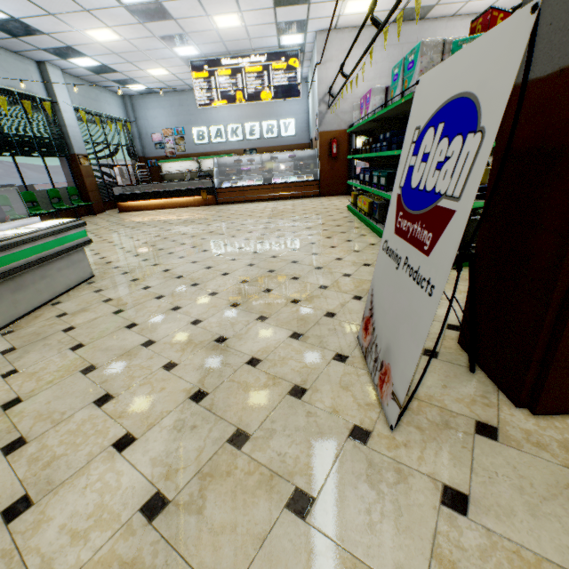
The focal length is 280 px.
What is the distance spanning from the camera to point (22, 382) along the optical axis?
2055 millimetres

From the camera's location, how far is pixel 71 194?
33.6 ft

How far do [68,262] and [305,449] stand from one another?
3.89m

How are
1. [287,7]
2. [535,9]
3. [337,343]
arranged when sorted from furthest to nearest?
[287,7] > [337,343] > [535,9]

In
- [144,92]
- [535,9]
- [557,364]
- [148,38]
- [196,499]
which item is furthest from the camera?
[144,92]

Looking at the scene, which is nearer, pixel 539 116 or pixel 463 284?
pixel 539 116

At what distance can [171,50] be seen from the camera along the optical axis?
9.37 metres

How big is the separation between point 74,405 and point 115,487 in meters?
0.76

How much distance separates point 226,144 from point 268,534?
652 inches

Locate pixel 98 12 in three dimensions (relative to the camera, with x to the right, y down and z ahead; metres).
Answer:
(-4.50, -6.58, 6.88)

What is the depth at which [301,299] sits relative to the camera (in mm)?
2947

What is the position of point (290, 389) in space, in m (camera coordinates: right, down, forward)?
(0.04, 0.66, 1.78)

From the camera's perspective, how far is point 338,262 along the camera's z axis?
3891 millimetres

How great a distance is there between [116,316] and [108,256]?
2808 mm

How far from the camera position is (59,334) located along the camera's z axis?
266cm

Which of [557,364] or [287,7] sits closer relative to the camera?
[557,364]

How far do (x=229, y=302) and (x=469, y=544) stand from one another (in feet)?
8.05

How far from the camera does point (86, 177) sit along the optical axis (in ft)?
36.0

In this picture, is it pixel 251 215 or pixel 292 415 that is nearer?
pixel 292 415

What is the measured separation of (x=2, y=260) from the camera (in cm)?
282

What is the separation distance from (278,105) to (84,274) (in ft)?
45.4

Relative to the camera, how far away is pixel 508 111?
145 cm

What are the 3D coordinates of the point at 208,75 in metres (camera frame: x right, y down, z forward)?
(-2.78, -7.66, 10.41)
